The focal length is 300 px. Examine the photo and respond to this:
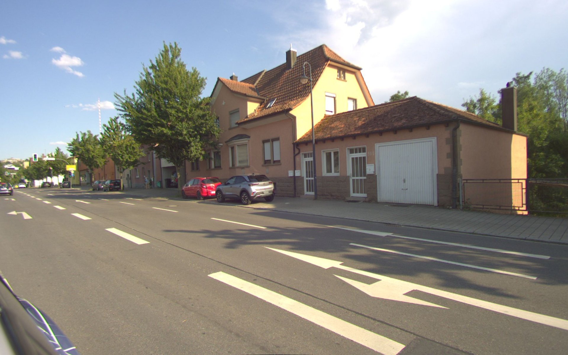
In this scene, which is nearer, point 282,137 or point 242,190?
point 242,190

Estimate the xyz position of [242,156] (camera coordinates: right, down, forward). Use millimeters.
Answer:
(-2684, -1372, 21139)

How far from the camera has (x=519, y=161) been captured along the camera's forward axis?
642 inches

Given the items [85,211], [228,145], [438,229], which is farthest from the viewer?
[228,145]

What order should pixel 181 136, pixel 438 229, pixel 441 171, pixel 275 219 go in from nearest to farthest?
pixel 438 229 < pixel 275 219 < pixel 441 171 < pixel 181 136

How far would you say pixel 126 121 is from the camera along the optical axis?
76.4 ft

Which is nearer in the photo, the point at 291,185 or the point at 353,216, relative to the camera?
the point at 353,216

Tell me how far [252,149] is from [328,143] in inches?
266

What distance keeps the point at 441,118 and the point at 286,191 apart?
9331mm

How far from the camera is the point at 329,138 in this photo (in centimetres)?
1460

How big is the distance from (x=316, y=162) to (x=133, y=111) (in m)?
13.7

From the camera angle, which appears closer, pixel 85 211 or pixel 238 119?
pixel 85 211

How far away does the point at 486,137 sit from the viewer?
12.6 meters

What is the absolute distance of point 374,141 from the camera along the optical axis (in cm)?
1308

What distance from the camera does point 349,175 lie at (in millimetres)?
14291

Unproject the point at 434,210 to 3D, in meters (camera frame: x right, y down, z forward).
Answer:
(5.43, 1.16, 10.38)

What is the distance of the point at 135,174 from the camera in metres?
42.3

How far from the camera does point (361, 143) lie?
1358cm

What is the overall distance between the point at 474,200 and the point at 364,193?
4.29 meters

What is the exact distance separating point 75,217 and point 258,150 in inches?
425

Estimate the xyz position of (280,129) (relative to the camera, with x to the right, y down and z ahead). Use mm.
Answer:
(24, -2787, 17920)

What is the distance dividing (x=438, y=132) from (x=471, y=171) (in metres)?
2.01

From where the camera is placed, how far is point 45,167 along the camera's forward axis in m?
74.0
